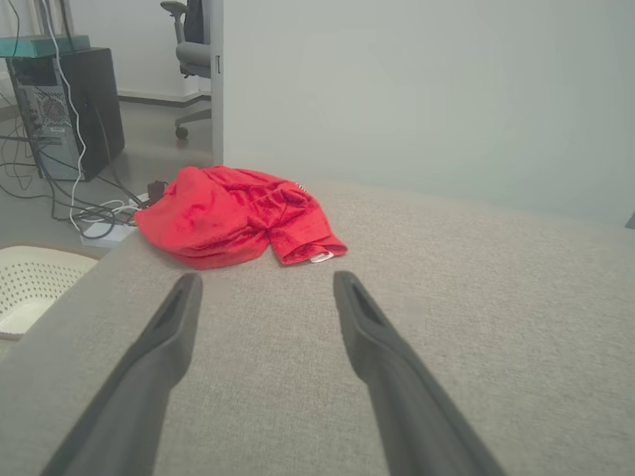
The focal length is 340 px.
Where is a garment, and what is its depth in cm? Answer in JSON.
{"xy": [236, 215], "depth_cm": 30.4}
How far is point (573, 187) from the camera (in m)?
0.696
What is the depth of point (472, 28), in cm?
58.9
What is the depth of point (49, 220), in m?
1.161
